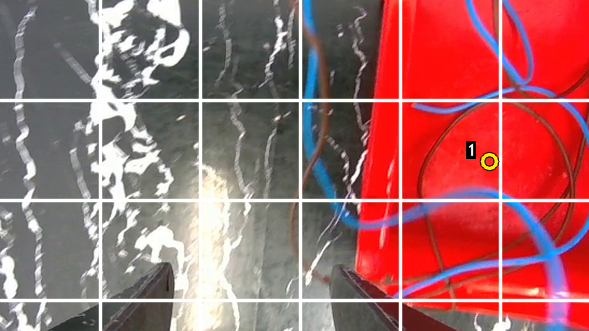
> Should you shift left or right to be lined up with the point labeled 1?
Easy: right.
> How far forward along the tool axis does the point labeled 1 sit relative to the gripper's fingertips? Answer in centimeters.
Estimated 6.7 cm.
